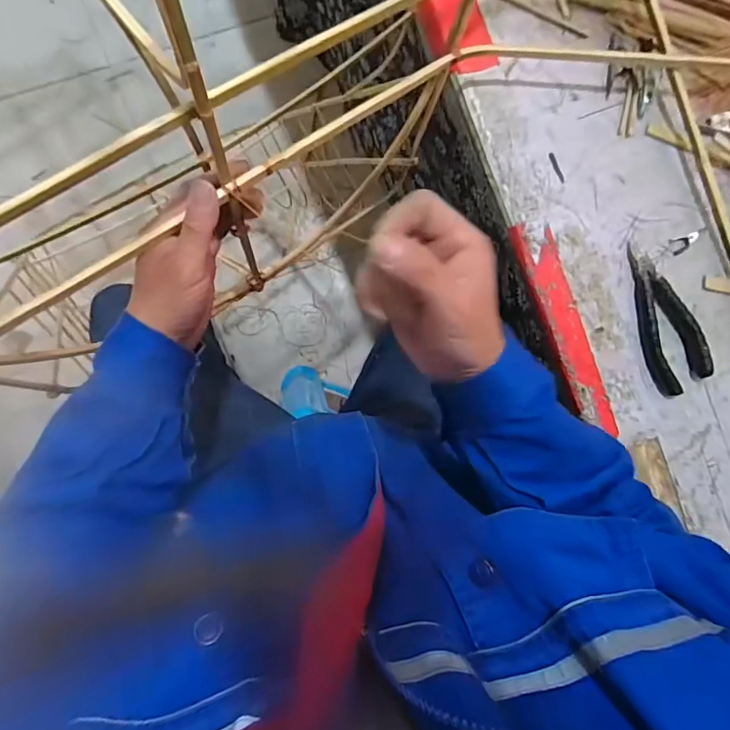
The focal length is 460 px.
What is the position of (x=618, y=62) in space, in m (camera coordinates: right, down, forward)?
(0.259, -0.308, 0.470)

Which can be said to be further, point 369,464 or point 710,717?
point 369,464

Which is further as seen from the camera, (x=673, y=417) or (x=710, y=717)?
(x=673, y=417)

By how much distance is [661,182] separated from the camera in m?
0.481

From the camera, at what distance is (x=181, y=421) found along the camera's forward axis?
37.7cm

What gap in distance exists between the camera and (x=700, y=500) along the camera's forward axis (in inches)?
18.84

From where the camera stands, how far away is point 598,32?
1.539 feet

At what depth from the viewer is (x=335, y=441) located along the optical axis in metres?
0.430

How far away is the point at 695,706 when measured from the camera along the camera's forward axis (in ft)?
0.629

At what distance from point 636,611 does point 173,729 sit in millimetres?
227

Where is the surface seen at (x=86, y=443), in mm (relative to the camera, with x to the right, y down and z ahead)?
(-196, 55, 330)

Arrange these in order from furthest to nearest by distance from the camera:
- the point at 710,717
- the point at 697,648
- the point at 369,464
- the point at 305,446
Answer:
the point at 305,446, the point at 369,464, the point at 697,648, the point at 710,717

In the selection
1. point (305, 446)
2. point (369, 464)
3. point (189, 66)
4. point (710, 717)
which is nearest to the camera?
point (710, 717)

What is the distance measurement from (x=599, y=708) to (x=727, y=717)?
5.0cm

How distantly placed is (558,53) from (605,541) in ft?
1.521

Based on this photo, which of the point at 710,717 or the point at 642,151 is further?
the point at 642,151

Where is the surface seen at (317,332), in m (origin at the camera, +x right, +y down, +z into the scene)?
(-0.121, -0.082, 1.185)

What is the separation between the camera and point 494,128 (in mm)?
459

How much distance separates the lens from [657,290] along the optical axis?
0.464m

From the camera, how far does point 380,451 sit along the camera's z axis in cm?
40.2

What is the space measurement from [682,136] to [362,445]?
45.2cm

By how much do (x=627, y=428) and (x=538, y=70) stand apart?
1.230ft

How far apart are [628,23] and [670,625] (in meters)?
0.554
